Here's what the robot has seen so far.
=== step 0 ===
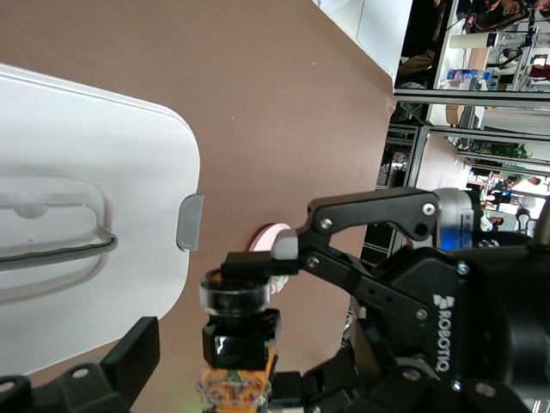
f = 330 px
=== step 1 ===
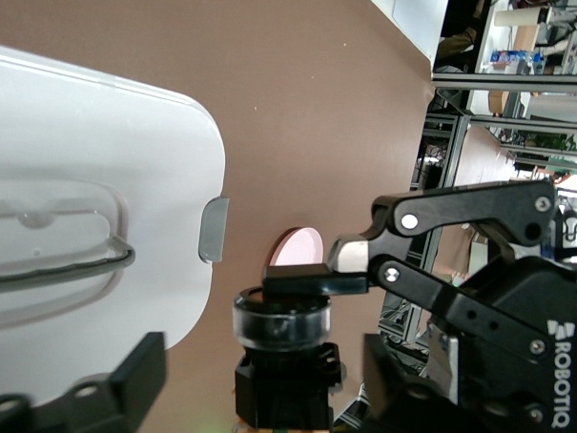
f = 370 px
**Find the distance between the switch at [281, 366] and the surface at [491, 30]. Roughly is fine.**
211 cm

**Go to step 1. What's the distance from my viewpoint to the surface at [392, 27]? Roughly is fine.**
90 cm

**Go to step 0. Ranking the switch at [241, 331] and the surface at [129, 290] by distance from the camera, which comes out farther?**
the surface at [129, 290]

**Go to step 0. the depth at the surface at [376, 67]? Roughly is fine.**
106 cm

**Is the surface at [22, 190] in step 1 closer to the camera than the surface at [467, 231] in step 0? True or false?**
false

